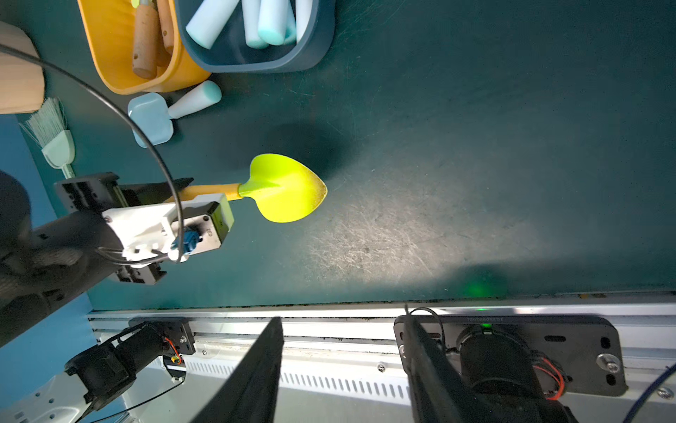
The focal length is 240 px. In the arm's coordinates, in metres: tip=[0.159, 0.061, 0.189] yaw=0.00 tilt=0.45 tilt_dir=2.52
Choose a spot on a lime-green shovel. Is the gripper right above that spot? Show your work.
Lime-green shovel: pixel (288, 189)
Where the gripper would land: (405, 215)
Error right in the picture ≈ -0.105 m
Error up in the picture ≈ 0.032 m
Picture right, in the arm's axes = (cos(yaw), sin(yaw)) = (cos(0.00), sin(0.00)) = (1.000, 0.000)
Picture up, in the arm's axes = (-sin(yaw), cos(yaw)) = (0.000, 1.000)
Move = error right · picture right + error up · picture up = -0.105 · (1.000, 0.000) + 0.032 · (0.000, 1.000) = (-0.105, 0.032) m
Target = tip + move = (0.159, 0.061) + (-0.105, 0.032) = (0.054, 0.093) m
Length of the move = √((-0.105)² + 0.032²) = 0.110 m
Lined up (within 0.02 m)? 0.110 ≥ 0.02, so no
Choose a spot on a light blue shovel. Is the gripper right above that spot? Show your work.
Light blue shovel: pixel (154, 117)
Where the gripper would land: (405, 215)
Error right in the picture ≈ -0.381 m
Error up in the picture ≈ 0.110 m
Picture right, in the arm's axes = (cos(yaw), sin(yaw)) = (cos(0.00), sin(0.00)) = (1.000, 0.000)
Picture up, in the arm's axes = (-sin(yaw), cos(yaw)) = (0.000, 1.000)
Move = error right · picture right + error up · picture up = -0.381 · (1.000, 0.000) + 0.110 · (0.000, 1.000) = (-0.381, 0.110) m
Target = tip + move = (0.159, 0.061) + (-0.381, 0.110) = (-0.222, 0.171) m
Length of the move = √((-0.381)² + 0.110²) = 0.397 m
Lined up (within 0.02 m)? 0.397 ≥ 0.02, so no
